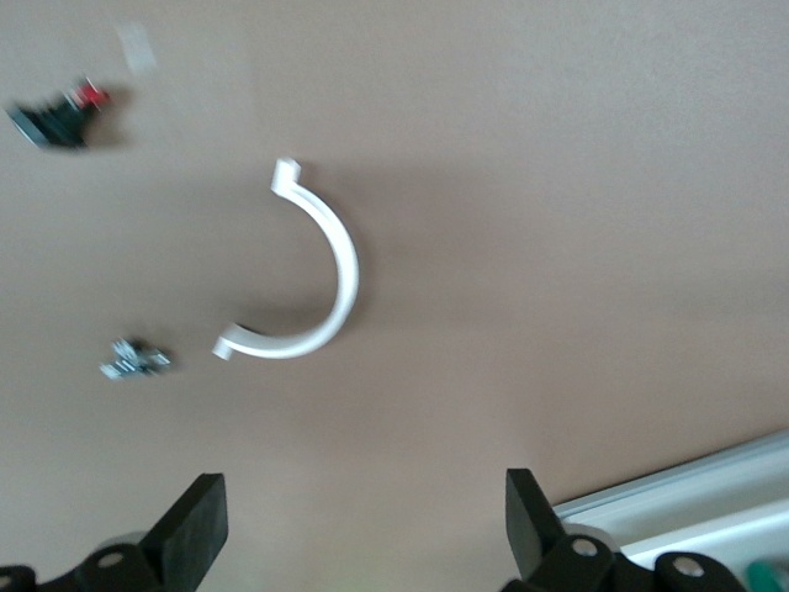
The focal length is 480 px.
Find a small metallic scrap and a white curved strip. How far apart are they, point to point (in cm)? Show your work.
Small metallic scrap: at (136, 358), depth ≈ 46.6 cm
White curved strip: at (242, 339), depth ≈ 44.4 cm
Offset across the image ≈ 11.4 cm
Depth offset = 46.6 − 44.4 = 2.2 cm
Total distance = √(offset across the image² + depth offset²) = √(11.4² + 2.2²) = 11.6 cm
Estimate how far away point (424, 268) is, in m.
0.407
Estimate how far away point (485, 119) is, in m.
0.358
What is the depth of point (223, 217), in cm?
41.5
